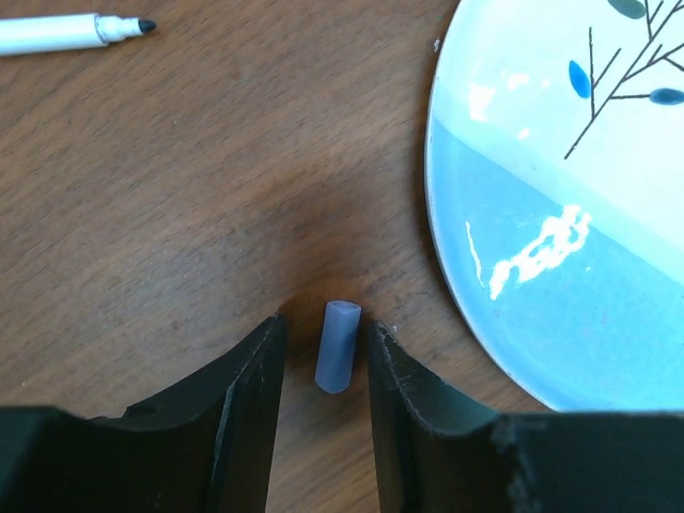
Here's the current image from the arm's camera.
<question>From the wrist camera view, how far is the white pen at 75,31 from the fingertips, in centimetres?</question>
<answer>around 12.5 cm</answer>
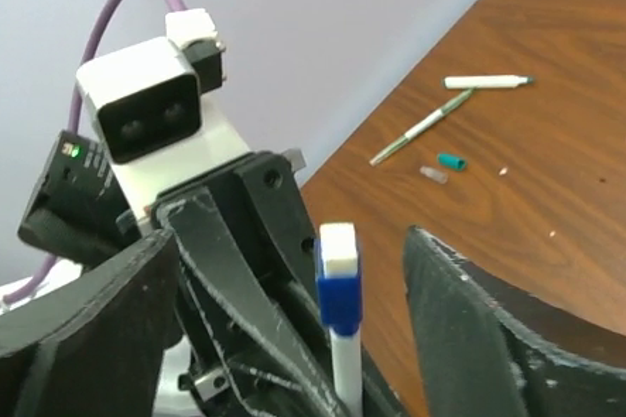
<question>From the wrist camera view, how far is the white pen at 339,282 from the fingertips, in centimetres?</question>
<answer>around 1.8 cm</answer>
